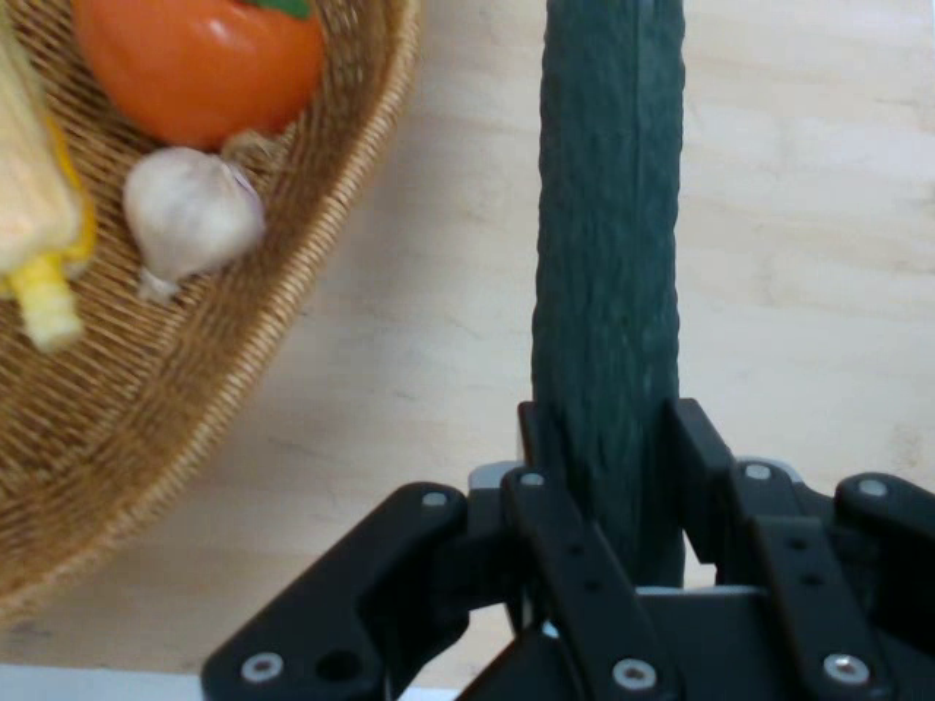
**Give three numbers, x, y, z, in centimetres: the position of the garlic bulb relative to the camera, with axes x right, y down, z forward.**
-9.6, -4.8, 31.1

**Determine the vector, in centimetres, from the camera's origin to the corn cob, with components along x right, y down, z forward.**
-14.3, -4.7, 30.3

